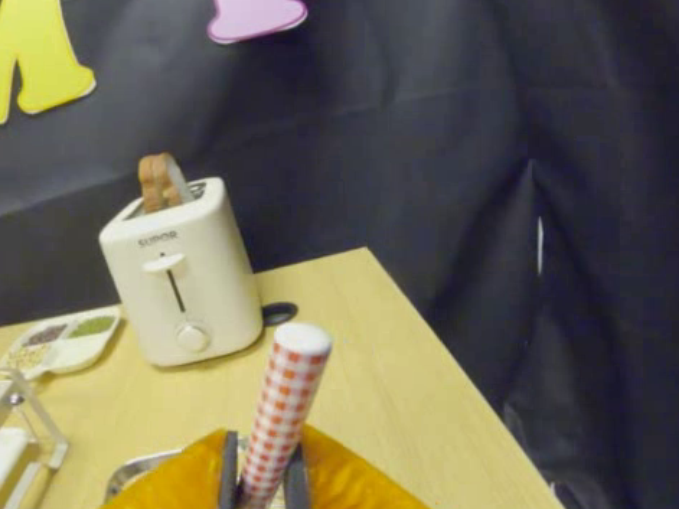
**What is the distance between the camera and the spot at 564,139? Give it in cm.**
The depth is 66.8 cm.

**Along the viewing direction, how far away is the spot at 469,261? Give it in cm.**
About 84.9 cm.

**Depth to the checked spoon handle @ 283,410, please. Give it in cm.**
About 10.1 cm.

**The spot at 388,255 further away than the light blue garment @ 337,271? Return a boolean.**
This photo doesn't show any light blue garment.

